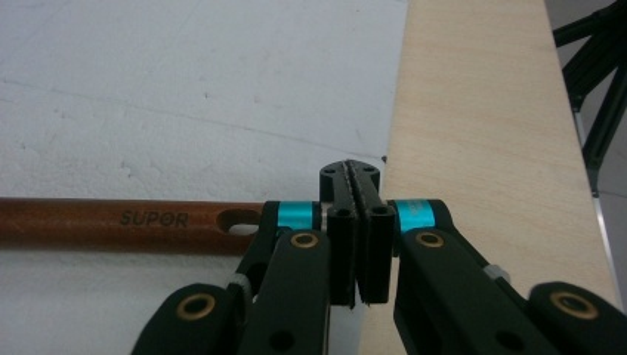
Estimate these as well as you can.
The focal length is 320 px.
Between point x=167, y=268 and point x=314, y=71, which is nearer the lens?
Point x=167, y=268

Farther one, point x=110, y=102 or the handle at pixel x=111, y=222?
Point x=110, y=102

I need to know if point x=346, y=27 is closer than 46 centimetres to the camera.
Yes

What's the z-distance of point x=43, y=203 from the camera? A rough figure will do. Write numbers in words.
Eleven centimetres

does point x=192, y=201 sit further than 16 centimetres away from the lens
No

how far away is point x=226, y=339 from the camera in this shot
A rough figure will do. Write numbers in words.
Five centimetres

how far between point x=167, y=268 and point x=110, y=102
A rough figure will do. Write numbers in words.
Nine centimetres

